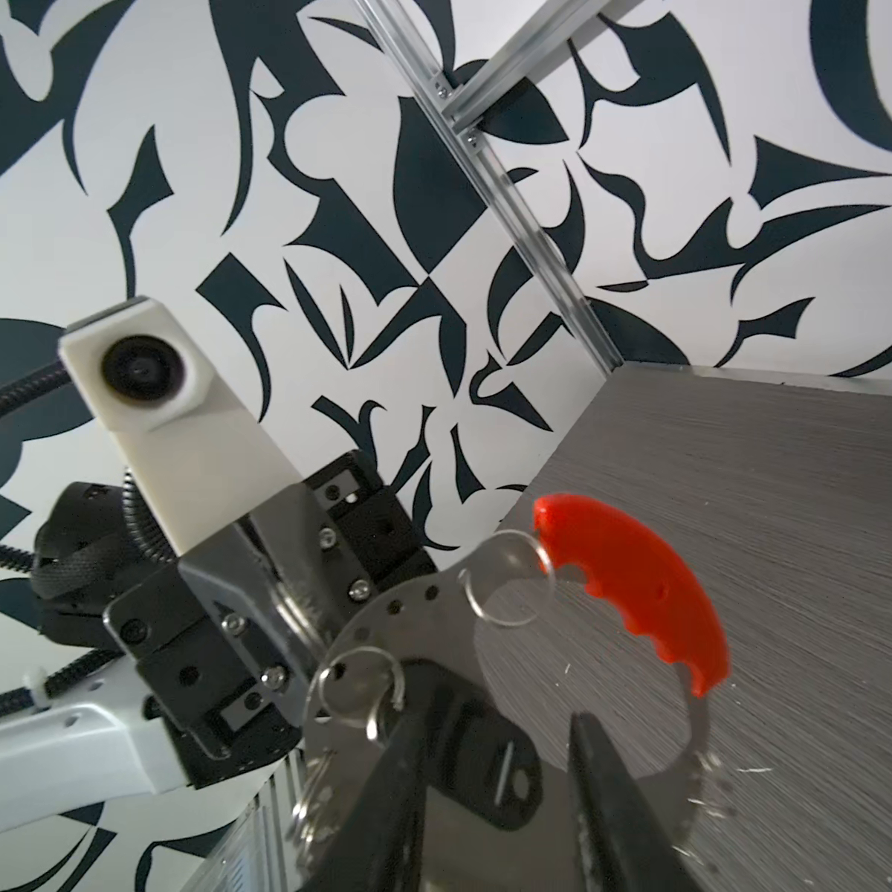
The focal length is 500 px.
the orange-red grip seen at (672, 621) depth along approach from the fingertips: 27 mm
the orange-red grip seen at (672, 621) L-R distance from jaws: Right 43 mm
